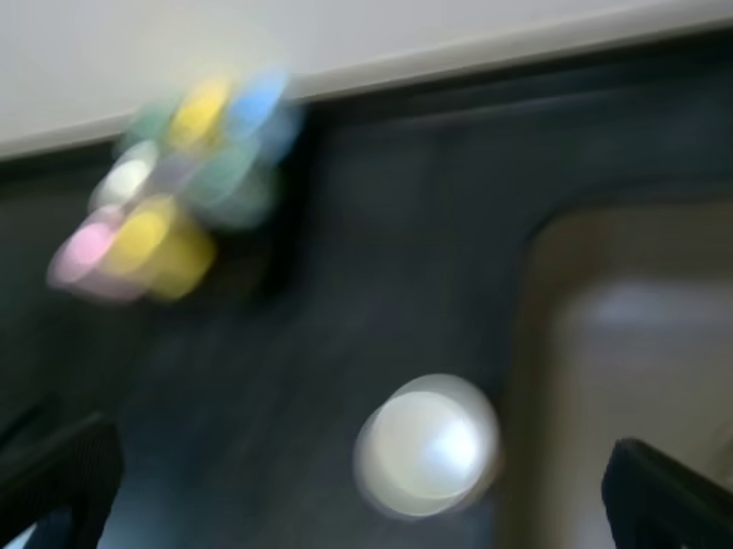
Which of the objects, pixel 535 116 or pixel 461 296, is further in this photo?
pixel 535 116

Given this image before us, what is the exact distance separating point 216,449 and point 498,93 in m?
0.454

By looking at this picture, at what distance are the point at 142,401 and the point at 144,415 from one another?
17mm

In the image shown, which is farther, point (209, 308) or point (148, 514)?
point (209, 308)

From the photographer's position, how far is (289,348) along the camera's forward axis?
19.25 inches

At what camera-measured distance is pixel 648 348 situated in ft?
1.506

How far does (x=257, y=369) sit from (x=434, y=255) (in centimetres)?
20.6

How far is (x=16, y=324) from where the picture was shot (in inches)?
27.16

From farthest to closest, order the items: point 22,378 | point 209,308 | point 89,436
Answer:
point 22,378, point 209,308, point 89,436

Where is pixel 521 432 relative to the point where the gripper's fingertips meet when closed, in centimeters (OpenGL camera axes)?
(13.3, -9.9, -32.8)

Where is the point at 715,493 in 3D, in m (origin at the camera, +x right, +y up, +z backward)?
(0.051, -0.032, -0.073)

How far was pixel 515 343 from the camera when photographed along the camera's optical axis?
0.409 metres

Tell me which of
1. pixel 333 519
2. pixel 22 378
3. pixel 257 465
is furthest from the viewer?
pixel 22 378

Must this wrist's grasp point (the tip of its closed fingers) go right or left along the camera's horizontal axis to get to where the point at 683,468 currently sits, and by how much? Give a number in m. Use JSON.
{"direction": "right", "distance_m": 0.052}

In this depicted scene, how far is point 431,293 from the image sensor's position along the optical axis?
17.93 inches

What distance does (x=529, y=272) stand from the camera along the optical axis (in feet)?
1.491

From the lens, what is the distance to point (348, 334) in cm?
47.0

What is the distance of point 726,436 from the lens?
39.8 centimetres

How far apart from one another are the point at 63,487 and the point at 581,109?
0.519 meters

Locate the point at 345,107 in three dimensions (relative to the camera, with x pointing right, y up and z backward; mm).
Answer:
(-24, 195, -585)

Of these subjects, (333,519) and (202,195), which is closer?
(333,519)

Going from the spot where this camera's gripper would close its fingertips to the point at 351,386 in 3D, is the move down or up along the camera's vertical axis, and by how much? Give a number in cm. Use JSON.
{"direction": "down", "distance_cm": 6.4}

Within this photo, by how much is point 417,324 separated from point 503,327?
0.075 m

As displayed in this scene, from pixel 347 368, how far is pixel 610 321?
26.0 centimetres

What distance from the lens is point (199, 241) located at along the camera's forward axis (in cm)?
57.3

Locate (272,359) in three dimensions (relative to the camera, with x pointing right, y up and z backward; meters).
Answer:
(-0.092, -0.083, -0.490)

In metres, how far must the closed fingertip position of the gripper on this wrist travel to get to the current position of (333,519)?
0.338
